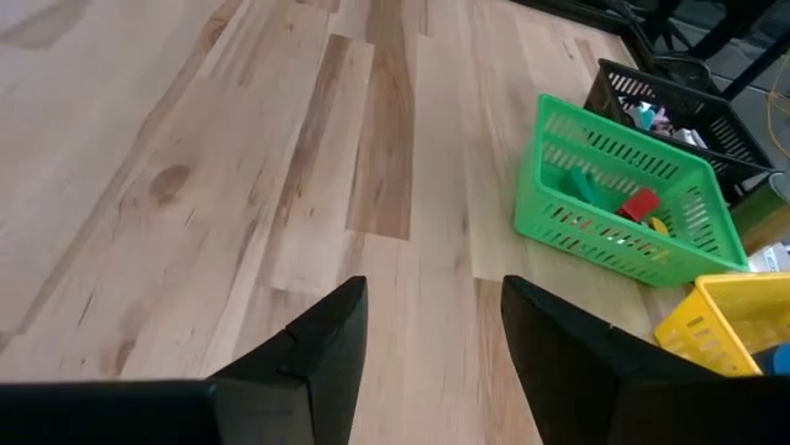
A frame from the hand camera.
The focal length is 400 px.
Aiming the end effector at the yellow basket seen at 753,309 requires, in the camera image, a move down.
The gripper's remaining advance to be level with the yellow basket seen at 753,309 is 15.7 cm.
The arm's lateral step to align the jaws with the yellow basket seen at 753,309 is 24.7 cm to the right.
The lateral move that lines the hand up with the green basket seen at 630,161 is 18.0 cm to the right.
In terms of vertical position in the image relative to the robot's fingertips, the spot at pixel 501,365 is further down.
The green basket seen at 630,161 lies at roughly 33.7 cm from the camera.
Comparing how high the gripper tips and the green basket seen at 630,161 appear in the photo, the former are lower.
